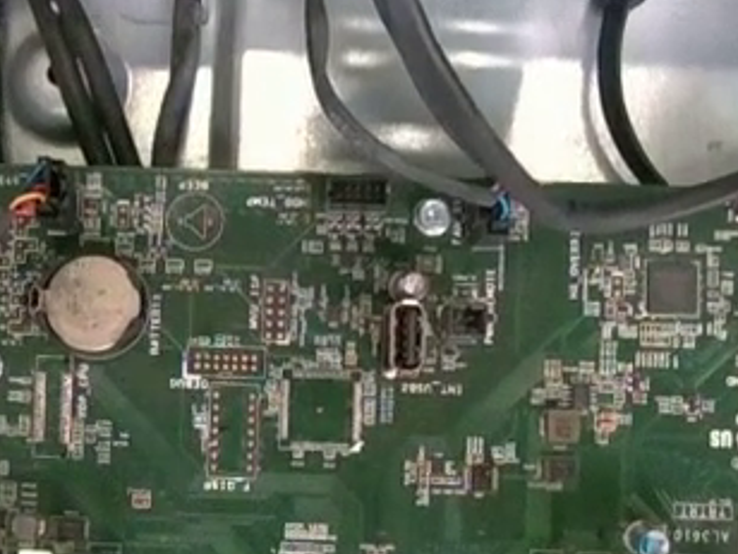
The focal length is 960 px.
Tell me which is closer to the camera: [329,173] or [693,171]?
[329,173]

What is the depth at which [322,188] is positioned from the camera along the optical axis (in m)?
0.207

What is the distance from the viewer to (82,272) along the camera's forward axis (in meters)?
0.194

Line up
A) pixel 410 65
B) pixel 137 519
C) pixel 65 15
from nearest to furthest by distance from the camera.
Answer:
pixel 410 65
pixel 137 519
pixel 65 15

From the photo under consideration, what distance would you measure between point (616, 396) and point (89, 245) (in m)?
0.117

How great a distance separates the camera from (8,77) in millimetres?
220

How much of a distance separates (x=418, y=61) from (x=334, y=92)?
2.54 inches

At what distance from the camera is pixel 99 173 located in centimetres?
20.3

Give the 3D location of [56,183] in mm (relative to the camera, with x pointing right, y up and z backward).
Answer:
(-62, 19, -187)

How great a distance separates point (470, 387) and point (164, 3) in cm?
11.4

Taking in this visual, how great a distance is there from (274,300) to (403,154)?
47mm

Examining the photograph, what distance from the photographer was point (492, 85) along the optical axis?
0.227 m

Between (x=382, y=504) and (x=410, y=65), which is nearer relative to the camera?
(x=410, y=65)

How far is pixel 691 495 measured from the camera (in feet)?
0.669

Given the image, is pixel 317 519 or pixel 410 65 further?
pixel 317 519

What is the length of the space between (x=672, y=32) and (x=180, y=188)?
11.9 cm

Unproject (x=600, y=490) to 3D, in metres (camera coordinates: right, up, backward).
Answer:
(0.049, -0.045, -0.202)

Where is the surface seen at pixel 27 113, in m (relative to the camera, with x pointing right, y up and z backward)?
(-0.079, 0.038, -0.219)

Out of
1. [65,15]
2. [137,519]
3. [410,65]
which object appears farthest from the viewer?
[65,15]

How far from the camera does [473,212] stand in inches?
8.19

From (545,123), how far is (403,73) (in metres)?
0.034

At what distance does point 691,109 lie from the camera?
23.0 cm

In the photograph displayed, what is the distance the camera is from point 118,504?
0.193 metres
